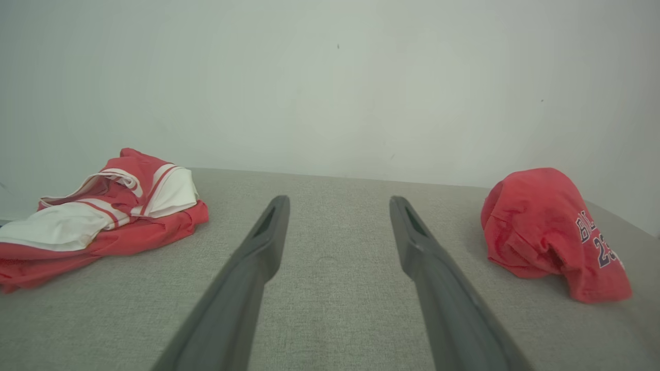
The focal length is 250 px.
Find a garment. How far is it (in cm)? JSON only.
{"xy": [541, 226], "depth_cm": 25.7}
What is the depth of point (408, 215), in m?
0.095
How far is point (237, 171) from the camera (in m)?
0.477
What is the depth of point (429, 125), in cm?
65.7
